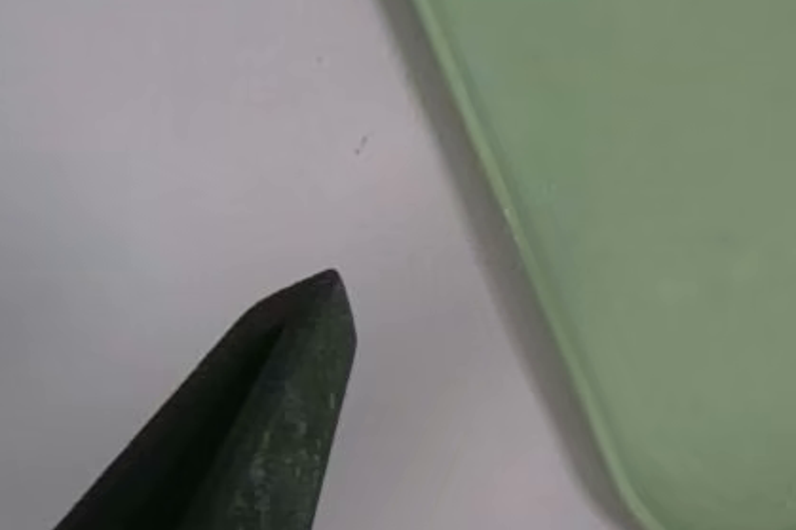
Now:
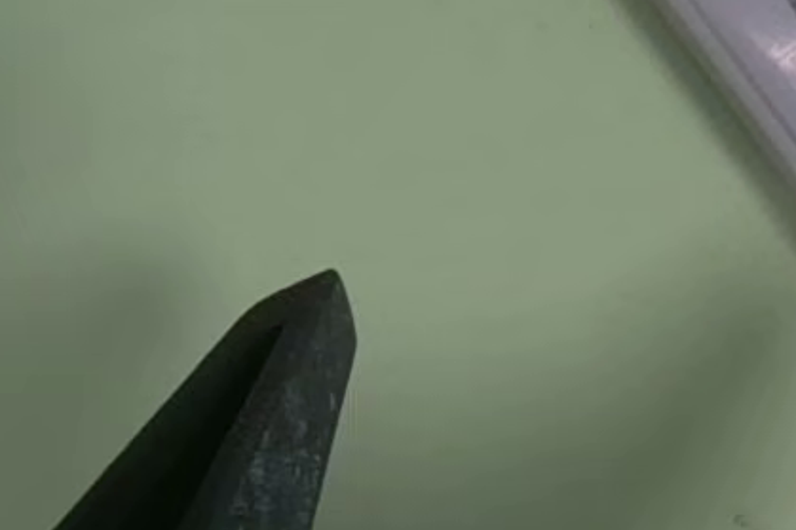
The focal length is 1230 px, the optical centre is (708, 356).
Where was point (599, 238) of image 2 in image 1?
out of view
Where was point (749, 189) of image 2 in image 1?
out of view
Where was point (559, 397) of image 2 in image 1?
out of view
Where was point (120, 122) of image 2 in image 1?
out of view
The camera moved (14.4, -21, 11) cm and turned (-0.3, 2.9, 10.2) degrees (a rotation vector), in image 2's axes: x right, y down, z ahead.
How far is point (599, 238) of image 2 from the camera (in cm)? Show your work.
In image 1: out of view, so can't triangulate
Depth by eye ≈ 18.7 cm
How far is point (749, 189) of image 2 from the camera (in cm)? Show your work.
In image 1: out of view, so can't triangulate
Depth by eye ≈ 19.1 cm
